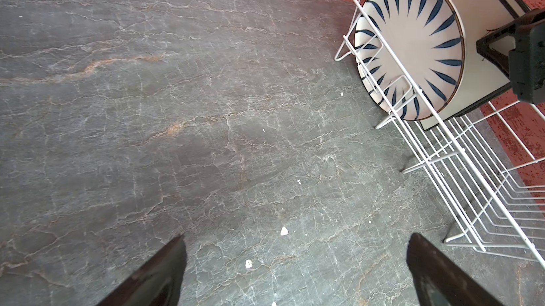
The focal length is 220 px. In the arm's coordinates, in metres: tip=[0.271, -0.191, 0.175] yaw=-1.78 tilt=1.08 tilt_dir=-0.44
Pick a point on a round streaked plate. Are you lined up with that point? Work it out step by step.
Round streaked plate: at (408, 9)
Spot straight below the gripper: (229, 264)
Gap right in the image ~ 0.178 m
Gap up in the image ~ 0.282 m
Image right, in the arm's axes = (cos(yaw), sin(yaw)) = (cos(-1.78), sin(-1.78)) = (-0.208, -0.978)
Image up, in the arm's axes = (-sin(yaw), cos(yaw)) = (0.978, -0.208)
Move = gap right * image right + gap up * image up = 0.178 * (-0.208, -0.978) + 0.282 * (0.978, -0.208) = (0.239, -0.233) m
Goal = tip + move = (0.271, -0.191) + (0.239, -0.233) = (0.510, -0.424) m
Distance to move = sqrt(0.239**2 + (-0.233)**2) = 0.334 m
Lined up (within 0.02 m)? 0.334 >= 0.02, so no
